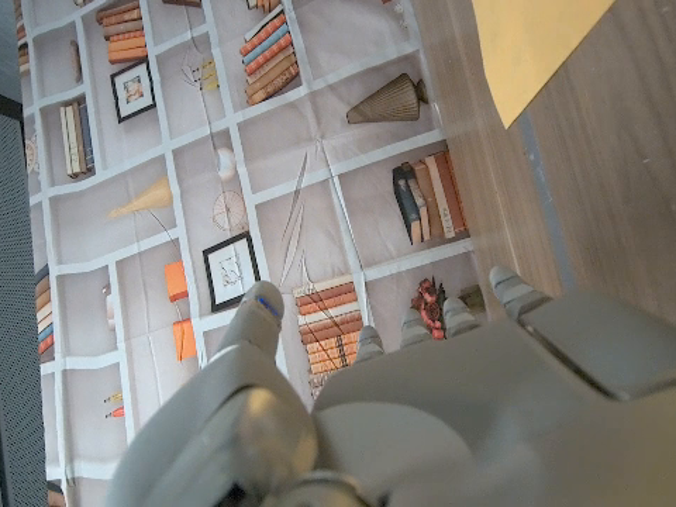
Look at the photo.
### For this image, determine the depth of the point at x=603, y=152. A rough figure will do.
0.16 metres

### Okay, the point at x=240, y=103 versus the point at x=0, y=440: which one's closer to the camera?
the point at x=240, y=103

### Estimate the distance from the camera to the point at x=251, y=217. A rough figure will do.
0.54 metres

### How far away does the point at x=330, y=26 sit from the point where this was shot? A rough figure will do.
0.55 metres

